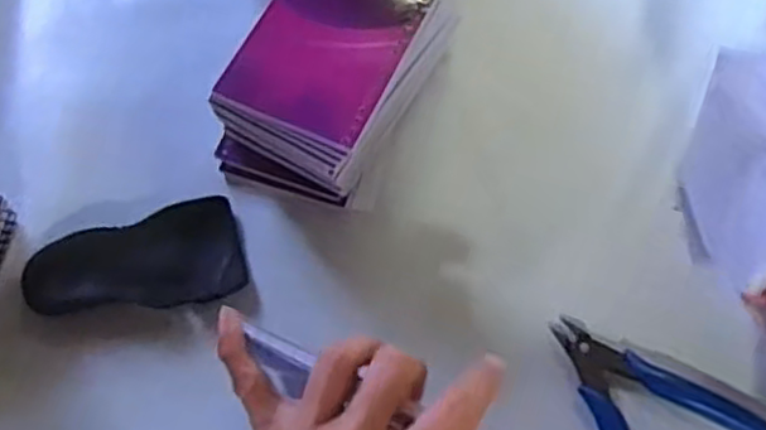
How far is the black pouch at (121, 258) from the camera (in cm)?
46.6
